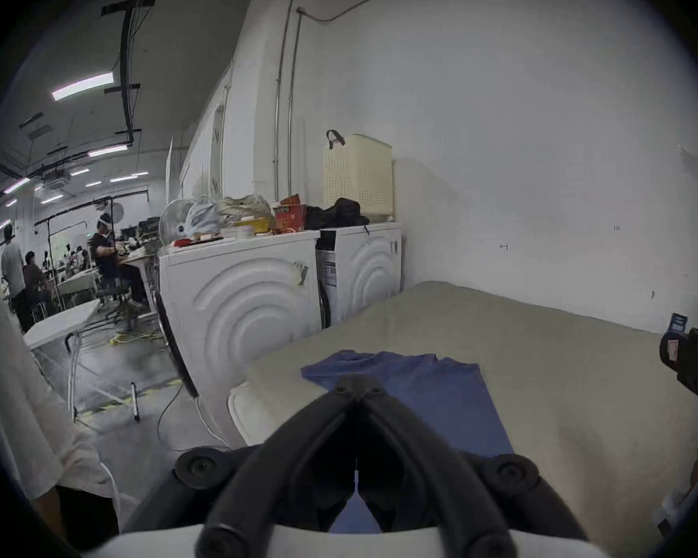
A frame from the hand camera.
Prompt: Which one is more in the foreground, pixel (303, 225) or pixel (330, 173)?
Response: pixel (303, 225)

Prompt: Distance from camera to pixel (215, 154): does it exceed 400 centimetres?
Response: no

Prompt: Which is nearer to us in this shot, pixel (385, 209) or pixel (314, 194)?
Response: pixel (385, 209)

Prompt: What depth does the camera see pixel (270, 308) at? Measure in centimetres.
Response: 72.5

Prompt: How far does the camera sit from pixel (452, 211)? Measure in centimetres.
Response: 116.2

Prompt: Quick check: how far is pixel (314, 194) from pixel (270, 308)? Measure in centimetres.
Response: 130.6

